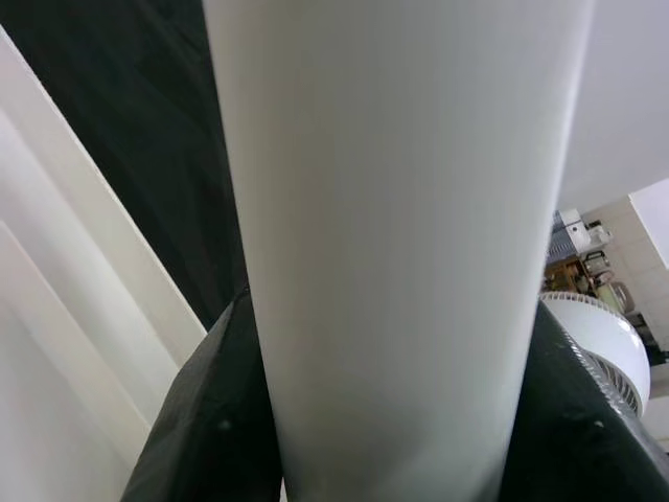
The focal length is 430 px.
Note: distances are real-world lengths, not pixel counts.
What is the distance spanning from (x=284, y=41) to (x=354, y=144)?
1.4cm

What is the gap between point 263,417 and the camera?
2.34 inches

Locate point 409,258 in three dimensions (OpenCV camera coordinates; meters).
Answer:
(0.010, 0.001, 0.056)

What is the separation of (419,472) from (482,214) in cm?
3.5

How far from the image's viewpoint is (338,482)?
0.191ft

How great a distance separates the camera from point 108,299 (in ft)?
0.602

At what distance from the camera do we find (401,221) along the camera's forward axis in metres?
0.055

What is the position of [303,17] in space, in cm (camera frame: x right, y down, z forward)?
(-0.3, -2.6, 4.7)

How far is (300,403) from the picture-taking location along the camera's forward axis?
57 mm

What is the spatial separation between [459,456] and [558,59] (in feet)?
0.169

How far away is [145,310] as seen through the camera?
19.4 cm

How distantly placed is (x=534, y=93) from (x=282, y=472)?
6.3cm

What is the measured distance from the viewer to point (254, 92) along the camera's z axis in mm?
53

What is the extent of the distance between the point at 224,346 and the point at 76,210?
0.160 meters

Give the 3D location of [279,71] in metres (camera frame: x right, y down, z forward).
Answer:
(-0.007, -0.021, 0.050)

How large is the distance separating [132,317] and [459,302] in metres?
0.170

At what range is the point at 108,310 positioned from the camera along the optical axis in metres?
0.182

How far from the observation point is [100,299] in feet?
0.594
